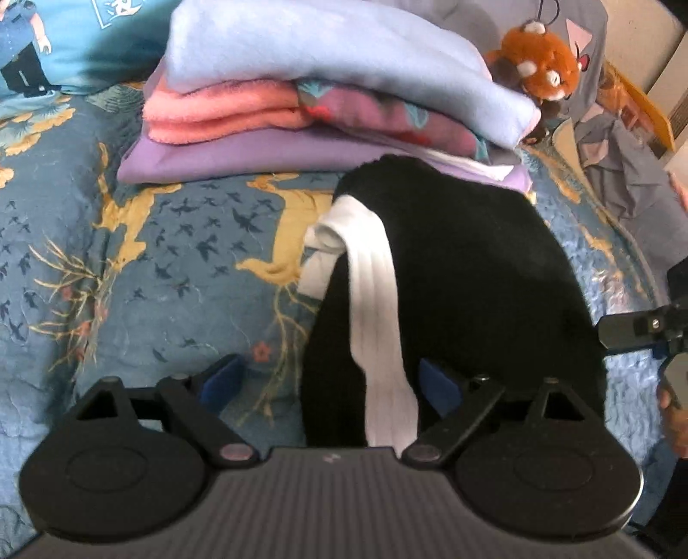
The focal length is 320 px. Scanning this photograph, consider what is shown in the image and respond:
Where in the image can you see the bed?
(128, 267)

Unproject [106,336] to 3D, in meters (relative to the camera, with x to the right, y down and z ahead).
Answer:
(-0.135, 0.034, 0.156)

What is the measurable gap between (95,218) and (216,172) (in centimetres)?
12.3

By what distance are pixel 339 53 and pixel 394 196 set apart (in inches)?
4.03

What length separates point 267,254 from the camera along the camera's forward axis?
0.623 feet

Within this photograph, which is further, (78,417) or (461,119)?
(461,119)

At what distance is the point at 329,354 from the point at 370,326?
2.4cm

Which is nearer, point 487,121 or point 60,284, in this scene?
point 60,284

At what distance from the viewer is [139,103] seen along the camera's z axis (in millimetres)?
280

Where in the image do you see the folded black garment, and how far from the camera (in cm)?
(464,274), 15.7 cm

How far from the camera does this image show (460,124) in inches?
8.91

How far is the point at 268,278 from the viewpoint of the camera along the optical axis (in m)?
0.182

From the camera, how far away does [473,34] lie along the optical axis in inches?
16.16

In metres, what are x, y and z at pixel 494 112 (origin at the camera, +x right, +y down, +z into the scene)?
(0.138, -0.142, 0.214)

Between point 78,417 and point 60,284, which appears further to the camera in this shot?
point 60,284

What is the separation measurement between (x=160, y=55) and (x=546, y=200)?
20.67 inches

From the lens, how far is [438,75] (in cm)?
18.6

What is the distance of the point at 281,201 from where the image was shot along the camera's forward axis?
8.33 inches

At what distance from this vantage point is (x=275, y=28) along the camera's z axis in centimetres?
15.0
